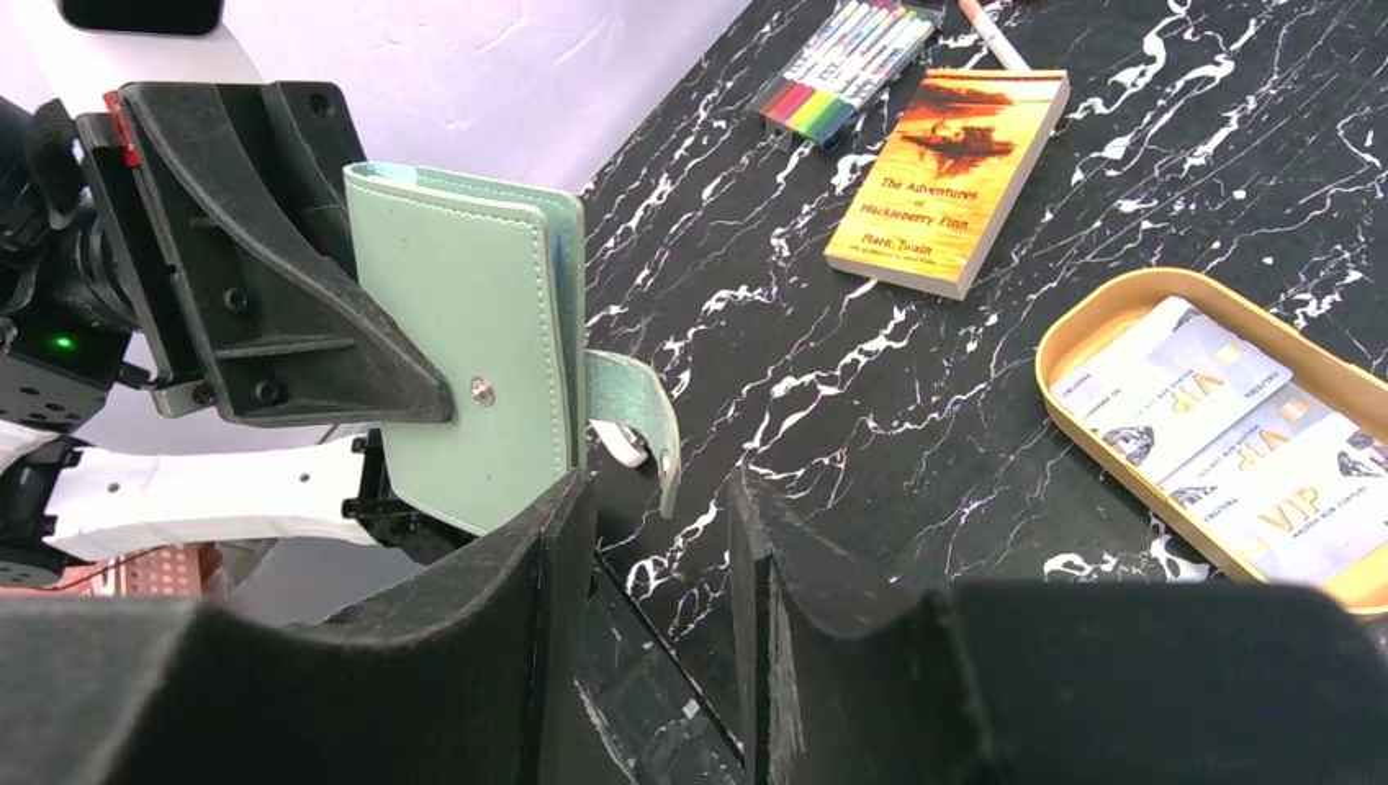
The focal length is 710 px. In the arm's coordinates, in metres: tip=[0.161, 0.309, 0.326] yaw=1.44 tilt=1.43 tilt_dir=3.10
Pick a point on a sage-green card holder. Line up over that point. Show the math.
Sage-green card holder: at (465, 241)
Spot straight below the gripper: (963, 680)
Error right in the image ≈ -0.036 m
Error up in the image ≈ 0.059 m
Image right, in the arm's axes = (cos(yaw), sin(yaw)) = (cos(1.44), sin(1.44)) = (0.130, 0.991)
Image up, in the arm's axes = (-sin(yaw), cos(yaw)) = (-0.991, 0.130)
Move = error right × image right + error up × image up = -0.036 × (0.130, 0.991) + 0.059 × (-0.991, 0.130) = (-0.063, -0.028) m
Goal = tip + move = (0.161, 0.309) + (-0.063, -0.028) = (0.098, 0.281) m
Distance to move = √((-0.063)² + (-0.028)²) = 0.069 m
Lined up before the move (within 0.02 m)? 0.069 ≥ 0.02, so no
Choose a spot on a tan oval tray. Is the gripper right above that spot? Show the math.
Tan oval tray: at (1130, 295)
Spot straight below the gripper: (963, 680)
Error right in the image ≈ 0.134 m
Error up in the image ≈ 0.185 m
Image right, in the arm's axes = (cos(yaw), sin(yaw)) = (cos(1.44), sin(1.44)) = (0.130, 0.991)
Image up, in the arm's axes = (-sin(yaw), cos(yaw)) = (-0.991, 0.130)
Move = error right × image right + error up × image up = 0.134 × (0.130, 0.991) + 0.185 × (-0.991, 0.130) = (-0.166, 0.157) m
Goal = tip + move = (0.161, 0.309) + (-0.166, 0.157) = (-0.005, 0.466) m
Distance to move = √((-0.166)² + 0.157²) = 0.228 m
Lined up (within 0.02 m)? 0.228 ≥ 0.02, so no
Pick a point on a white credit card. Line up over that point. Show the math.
White credit card: at (1298, 515)
Spot straight below the gripper: (963, 680)
Error right in the image ≈ 0.169 m
Error up in the image ≈ 0.058 m
Image right, in the arm's axes = (cos(yaw), sin(yaw)) = (cos(1.44), sin(1.44)) = (0.130, 0.991)
Image up, in the arm's axes = (-sin(yaw), cos(yaw)) = (-0.991, 0.130)
Move = error right × image right + error up × image up = 0.169 × (0.130, 0.991) + 0.058 × (-0.991, 0.130) = (-0.036, 0.175) m
Goal = tip + move = (0.161, 0.309) + (-0.036, 0.175) = (0.125, 0.484) m
Distance to move = √((-0.036)² + 0.175²) = 0.179 m
Lined up before the move (within 0.02 m)? 0.179 ≥ 0.02, so no
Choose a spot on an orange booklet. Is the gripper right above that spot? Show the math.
Orange booklet: at (912, 237)
Spot straight below the gripper: (963, 680)
Error right in the image ≈ 0.026 m, ignoring height (the point only appears left of the landing spot because of the viewpoint)
Error up in the image ≈ 0.282 m
Image right, in the arm's axes = (cos(yaw), sin(yaw)) = (cos(1.44), sin(1.44)) = (0.130, 0.991)
Image up, in the arm's axes = (-sin(yaw), cos(yaw)) = (-0.991, 0.130)
Move = error right × image right + error up × image up = 0.026 × (0.130, 0.991) + 0.282 × (-0.991, 0.130) = (-0.276, 0.062) m
Goal = tip + move = (0.161, 0.309) + (-0.276, 0.062) = (-0.115, 0.371) m
Distance to move = √((-0.276)² + 0.062²) = 0.283 m
Lined up (within 0.02 m)? 0.283 ≥ 0.02, so no
